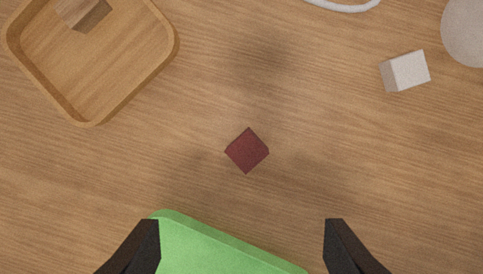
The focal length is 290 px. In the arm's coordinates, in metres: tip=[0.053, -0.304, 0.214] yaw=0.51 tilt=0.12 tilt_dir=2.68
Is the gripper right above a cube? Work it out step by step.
Cube: pixel (247, 150)
Spot straight below the gripper: (252, 158)
Offset right in the image ≈ -0.005 m
Offset up in the image ≈ 0.007 m
Image right, in the arm's axes = (cos(yaw), sin(yaw)) = (cos(0.51), sin(0.51)) = (0.873, 0.488)
Image up, in the arm's axes = (-sin(yaw), cos(yaw)) = (-0.488, 0.873)
Move = offset right · image right + offset up · image up = -0.005 · (0.873, 0.488) + 0.007 · (-0.488, 0.873) = (-0.008, 0.004) m
Target = tip + move = (0.053, -0.304) + (-0.008, 0.004) = (0.045, -0.300) m
Distance to move = √((-0.008)² + 0.004²) = 0.009 m
Lined up (within 0.02 m)? 0.009 < 0.02, so yes
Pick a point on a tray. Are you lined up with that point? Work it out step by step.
Tray: pixel (90, 57)
Spot straight below the gripper: (252, 158)
Offset right in the image ≈ -0.178 m
Offset up in the image ≈ 0.104 m
Image right, in the arm's axes = (cos(yaw), sin(yaw)) = (cos(0.51), sin(0.51)) = (0.873, 0.488)
Image up, in the arm's axes = (-sin(yaw), cos(yaw)) = (-0.488, 0.873)
Move = offset right · image right + offset up · image up = -0.178 · (0.873, 0.488) + 0.104 · (-0.488, 0.873) = (-0.206, 0.004) m
Target = tip + move = (0.053, -0.304) + (-0.206, 0.004) = (-0.153, -0.300) m
Distance to move = √((-0.206)² + 0.004²) = 0.206 m
Lined up (within 0.02 m)? 0.206 ≥ 0.02, so no
